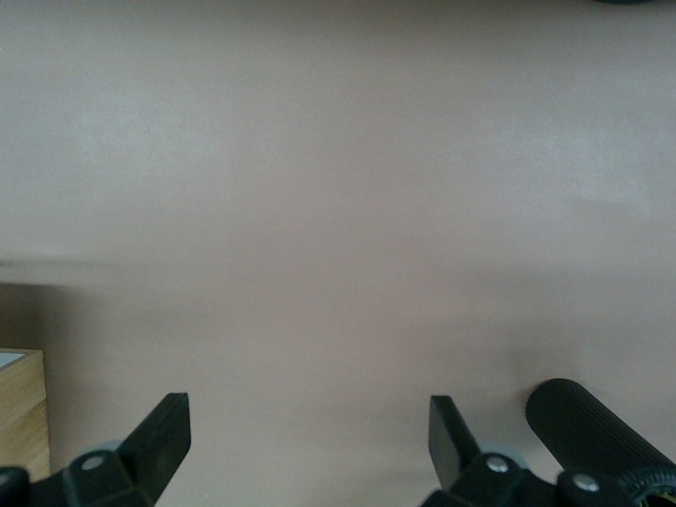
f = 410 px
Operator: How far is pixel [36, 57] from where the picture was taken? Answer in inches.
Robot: Approximately 20.2 in.
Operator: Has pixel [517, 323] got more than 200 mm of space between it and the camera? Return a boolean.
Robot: True
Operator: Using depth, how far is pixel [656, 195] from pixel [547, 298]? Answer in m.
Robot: Around 0.196 m.
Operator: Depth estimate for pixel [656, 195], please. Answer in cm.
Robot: The depth is 54.2 cm.
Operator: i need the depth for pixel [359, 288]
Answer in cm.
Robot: I'd estimate 56.3 cm.
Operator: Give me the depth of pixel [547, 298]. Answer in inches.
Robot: I'd estimate 22.3 in.
